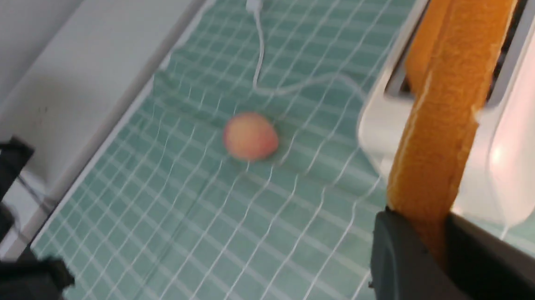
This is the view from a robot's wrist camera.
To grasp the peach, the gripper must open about 3 inches.
